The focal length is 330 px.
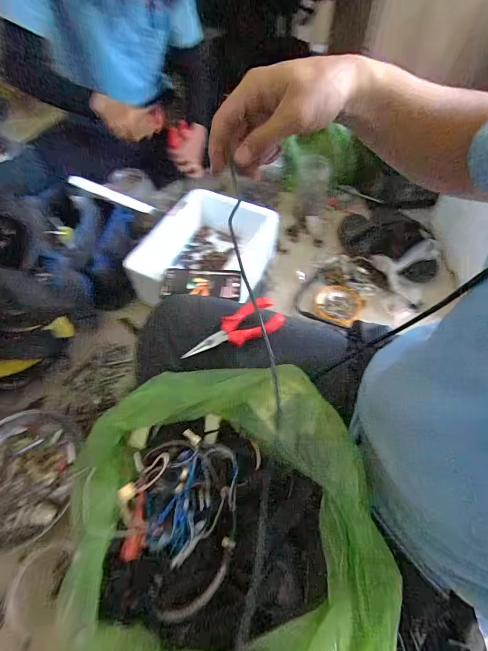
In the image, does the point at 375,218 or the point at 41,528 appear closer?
the point at 41,528

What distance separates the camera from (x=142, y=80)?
39.53 inches

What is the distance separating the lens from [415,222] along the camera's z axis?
0.89 m

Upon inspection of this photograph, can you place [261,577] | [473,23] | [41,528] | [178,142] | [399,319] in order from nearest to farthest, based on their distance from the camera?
1. [261,577]
2. [41,528]
3. [399,319]
4. [178,142]
5. [473,23]

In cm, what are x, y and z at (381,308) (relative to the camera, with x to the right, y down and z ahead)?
(32.0, -4.1, 77.7)

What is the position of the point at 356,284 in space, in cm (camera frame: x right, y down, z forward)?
(27.6, -10.2, 81.9)

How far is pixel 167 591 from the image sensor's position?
1.160 ft

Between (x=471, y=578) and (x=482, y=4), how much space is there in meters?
1.50

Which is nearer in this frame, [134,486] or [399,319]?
[134,486]

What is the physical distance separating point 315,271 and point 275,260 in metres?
0.11

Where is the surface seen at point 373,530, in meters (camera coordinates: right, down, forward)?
(0.131, 0.207, 0.337)

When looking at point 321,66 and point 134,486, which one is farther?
point 134,486

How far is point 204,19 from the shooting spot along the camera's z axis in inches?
34.36

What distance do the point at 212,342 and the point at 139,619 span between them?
1.074 ft

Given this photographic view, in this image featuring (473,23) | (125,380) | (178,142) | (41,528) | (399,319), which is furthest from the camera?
(473,23)

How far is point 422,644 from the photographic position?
348mm

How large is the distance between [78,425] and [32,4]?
3.272 feet

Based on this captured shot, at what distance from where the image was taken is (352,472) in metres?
0.36

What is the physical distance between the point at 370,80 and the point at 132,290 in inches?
24.19

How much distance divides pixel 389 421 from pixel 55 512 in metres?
0.52

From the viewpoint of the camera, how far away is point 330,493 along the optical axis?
1.154ft

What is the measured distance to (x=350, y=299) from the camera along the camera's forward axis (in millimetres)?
802

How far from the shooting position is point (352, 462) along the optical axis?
0.36m
